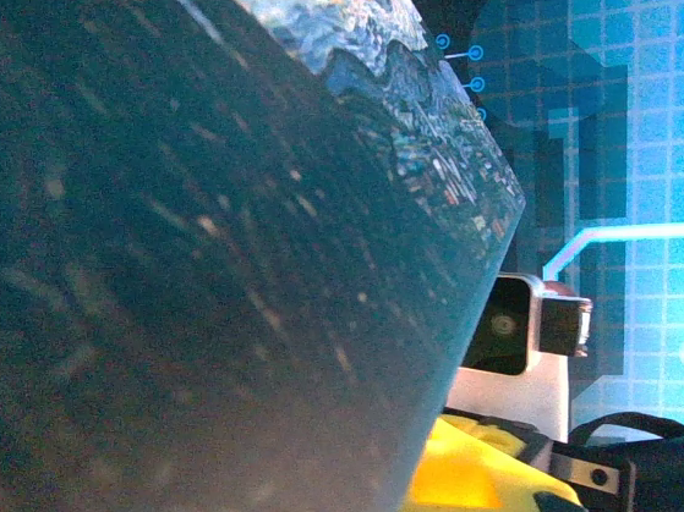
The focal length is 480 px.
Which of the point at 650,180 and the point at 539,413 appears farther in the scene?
the point at 650,180

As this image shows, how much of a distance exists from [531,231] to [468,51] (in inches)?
9.23

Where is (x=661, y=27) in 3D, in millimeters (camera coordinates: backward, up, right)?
(-511, 252, 352)

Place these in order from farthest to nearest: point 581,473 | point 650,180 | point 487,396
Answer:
point 650,180 → point 487,396 → point 581,473

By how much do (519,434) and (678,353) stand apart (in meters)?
0.540

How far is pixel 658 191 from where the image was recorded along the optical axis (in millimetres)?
541

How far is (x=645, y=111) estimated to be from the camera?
0.530 m

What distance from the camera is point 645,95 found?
527 millimetres

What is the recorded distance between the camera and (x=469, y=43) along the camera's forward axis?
0.572 m

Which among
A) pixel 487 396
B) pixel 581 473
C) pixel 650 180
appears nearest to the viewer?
pixel 581 473

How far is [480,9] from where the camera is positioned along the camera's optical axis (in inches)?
22.10

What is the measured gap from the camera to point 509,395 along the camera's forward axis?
7.63 inches

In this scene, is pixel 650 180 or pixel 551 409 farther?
pixel 650 180

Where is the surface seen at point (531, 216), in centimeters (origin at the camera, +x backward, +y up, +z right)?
(-58.8, 4.9, 23.7)

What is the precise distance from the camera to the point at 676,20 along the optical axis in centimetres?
50.6

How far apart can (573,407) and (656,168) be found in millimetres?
319

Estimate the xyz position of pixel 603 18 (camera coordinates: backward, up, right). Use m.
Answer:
(-0.526, 0.268, 0.296)

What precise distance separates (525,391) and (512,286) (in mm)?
43

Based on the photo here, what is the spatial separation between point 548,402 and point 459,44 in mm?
503

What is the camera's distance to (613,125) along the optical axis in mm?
542

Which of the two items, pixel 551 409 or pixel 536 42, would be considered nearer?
pixel 551 409

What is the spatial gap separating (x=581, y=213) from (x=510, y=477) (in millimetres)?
579

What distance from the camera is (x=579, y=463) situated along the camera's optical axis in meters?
0.177
